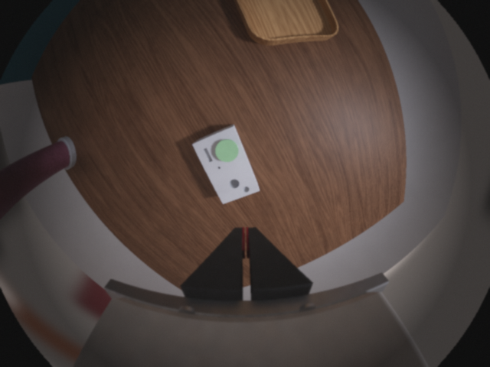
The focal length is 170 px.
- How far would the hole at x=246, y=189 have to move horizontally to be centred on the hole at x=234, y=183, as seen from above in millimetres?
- 24 millimetres
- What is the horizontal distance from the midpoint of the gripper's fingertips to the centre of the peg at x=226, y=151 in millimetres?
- 18 millimetres
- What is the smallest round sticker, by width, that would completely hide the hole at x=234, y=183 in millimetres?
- 18 millimetres
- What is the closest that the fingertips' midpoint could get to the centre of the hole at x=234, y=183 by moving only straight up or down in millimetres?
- 60 millimetres
